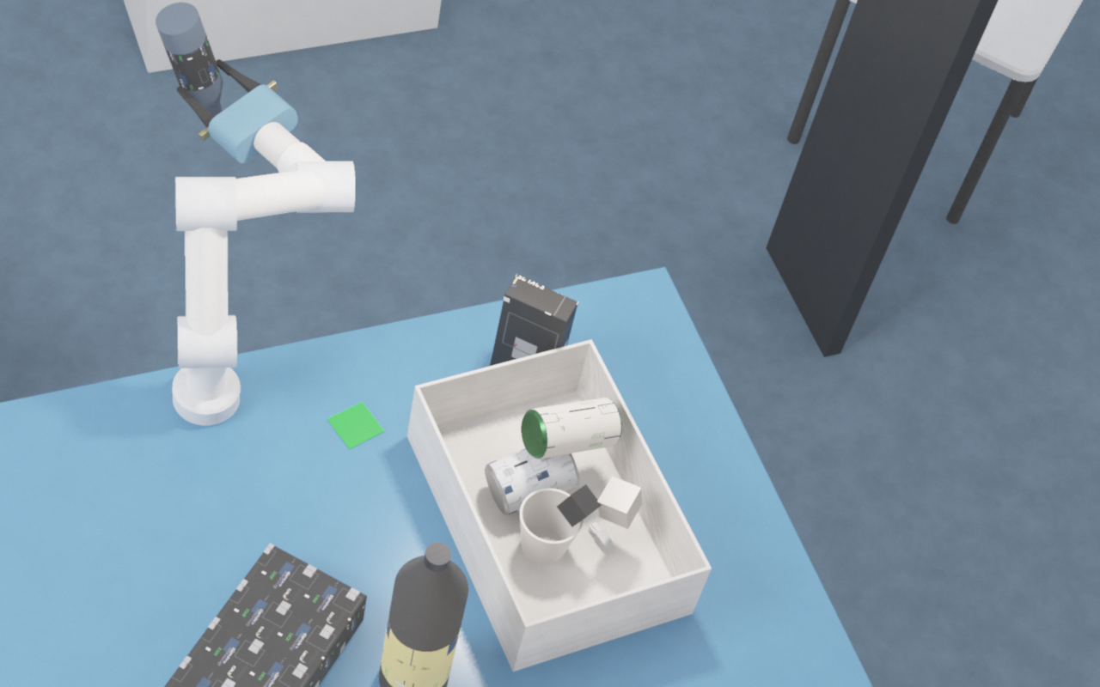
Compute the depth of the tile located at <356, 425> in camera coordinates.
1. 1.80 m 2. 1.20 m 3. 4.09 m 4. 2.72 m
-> 4
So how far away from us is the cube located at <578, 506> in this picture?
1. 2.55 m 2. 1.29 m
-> 1
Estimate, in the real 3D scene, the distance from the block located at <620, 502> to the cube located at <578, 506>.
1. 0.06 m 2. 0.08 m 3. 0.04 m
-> 1
